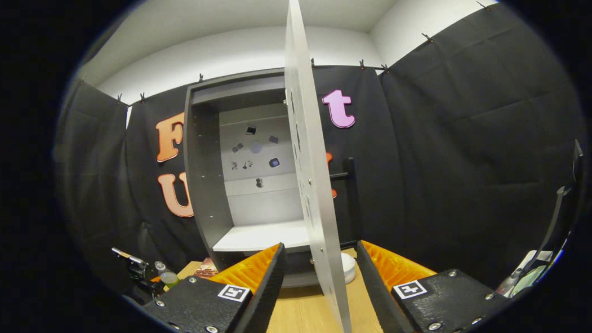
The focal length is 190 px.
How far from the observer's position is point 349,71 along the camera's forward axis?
3.307 feet

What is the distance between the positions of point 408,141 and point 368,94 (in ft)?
1.414

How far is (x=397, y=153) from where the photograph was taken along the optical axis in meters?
1.016

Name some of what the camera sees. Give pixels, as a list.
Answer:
- cabinet door (308, 180)
- bottle (169, 278)

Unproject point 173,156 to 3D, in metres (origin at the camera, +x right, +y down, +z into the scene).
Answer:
(-0.751, -0.059, 0.917)

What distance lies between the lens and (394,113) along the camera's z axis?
1.025 metres

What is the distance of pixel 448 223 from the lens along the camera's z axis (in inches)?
27.79

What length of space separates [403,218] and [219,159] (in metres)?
1.158

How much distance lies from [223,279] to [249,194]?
0.709 m

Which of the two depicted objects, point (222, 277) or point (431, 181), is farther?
point (431, 181)

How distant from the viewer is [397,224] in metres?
1.003

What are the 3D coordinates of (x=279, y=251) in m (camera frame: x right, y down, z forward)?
(-0.016, 0.080, 0.136)

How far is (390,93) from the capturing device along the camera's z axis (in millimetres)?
1026

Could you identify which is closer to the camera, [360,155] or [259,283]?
[259,283]

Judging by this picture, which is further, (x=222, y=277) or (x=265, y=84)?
(x=265, y=84)

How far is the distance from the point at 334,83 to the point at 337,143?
440 mm

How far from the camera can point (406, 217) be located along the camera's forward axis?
1028mm

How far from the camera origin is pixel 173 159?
91.7cm
